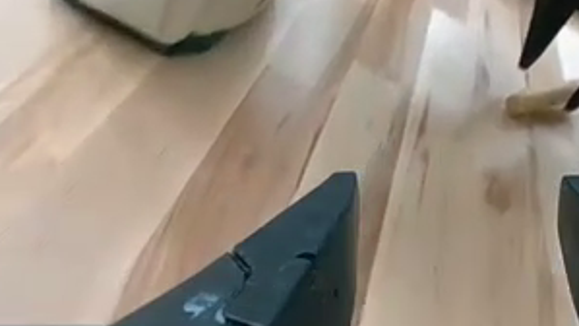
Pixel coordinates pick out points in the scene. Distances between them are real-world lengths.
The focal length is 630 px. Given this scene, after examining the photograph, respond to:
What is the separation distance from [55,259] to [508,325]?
0.636 ft

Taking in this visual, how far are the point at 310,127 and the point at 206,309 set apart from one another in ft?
0.900

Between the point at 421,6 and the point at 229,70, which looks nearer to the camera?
the point at 229,70

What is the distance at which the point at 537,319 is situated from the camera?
298 millimetres

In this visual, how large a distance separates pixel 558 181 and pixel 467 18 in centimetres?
19.4

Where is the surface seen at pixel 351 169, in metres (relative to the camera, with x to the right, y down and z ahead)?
(0.033, 0.003, 0.326)

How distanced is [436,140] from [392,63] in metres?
0.073

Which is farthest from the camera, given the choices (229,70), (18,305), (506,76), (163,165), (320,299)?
(506,76)

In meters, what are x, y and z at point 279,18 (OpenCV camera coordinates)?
(-0.005, -0.092, 0.402)

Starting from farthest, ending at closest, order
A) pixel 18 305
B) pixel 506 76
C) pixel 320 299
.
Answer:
pixel 506 76 → pixel 18 305 → pixel 320 299

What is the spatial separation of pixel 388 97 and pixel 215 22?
11.7cm

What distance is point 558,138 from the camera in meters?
0.436

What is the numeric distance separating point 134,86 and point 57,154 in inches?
2.23

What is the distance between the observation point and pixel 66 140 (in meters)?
0.271

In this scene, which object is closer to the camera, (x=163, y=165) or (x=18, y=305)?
(x=18, y=305)

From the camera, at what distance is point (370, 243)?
29.3 centimetres

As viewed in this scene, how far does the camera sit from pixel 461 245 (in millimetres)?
315

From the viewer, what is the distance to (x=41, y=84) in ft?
0.940

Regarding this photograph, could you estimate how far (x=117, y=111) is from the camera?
0.292 meters

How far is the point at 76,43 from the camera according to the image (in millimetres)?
313

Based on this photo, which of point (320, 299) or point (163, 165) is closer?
point (320, 299)

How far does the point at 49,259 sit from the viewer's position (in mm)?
233

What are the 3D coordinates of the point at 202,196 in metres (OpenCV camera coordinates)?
(-0.035, 0.014, 0.276)
